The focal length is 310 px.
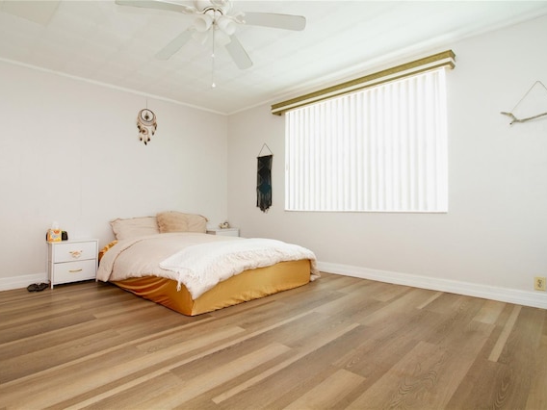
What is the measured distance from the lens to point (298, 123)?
4.67m

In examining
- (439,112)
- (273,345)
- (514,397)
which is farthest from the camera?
(439,112)

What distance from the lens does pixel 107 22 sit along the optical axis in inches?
112

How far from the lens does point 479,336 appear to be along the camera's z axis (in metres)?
2.10

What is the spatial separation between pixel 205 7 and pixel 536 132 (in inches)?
114

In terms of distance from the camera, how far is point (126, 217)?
443cm

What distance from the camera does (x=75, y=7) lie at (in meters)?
2.63

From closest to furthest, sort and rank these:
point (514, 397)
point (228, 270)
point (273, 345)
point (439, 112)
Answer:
point (514, 397) → point (273, 345) → point (228, 270) → point (439, 112)

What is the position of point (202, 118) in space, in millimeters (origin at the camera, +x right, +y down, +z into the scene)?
(-1209, -1472, 5375)

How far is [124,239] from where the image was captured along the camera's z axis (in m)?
4.03

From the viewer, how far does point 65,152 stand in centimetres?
393

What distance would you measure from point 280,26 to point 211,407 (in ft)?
7.94

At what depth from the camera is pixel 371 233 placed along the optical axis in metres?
3.80

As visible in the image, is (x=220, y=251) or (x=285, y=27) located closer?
(x=285, y=27)

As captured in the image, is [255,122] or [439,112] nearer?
[439,112]

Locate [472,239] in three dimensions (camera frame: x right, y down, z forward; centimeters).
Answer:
(193, 33, 304)

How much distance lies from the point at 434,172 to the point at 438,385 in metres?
2.34

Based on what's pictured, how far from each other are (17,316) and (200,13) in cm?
279

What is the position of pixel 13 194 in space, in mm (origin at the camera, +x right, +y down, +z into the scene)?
(-2932, -114, 3562)

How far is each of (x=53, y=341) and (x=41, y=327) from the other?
35 cm

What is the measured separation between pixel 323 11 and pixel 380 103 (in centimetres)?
142

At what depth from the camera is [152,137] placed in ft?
15.5

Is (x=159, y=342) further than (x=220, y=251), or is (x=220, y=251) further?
(x=220, y=251)
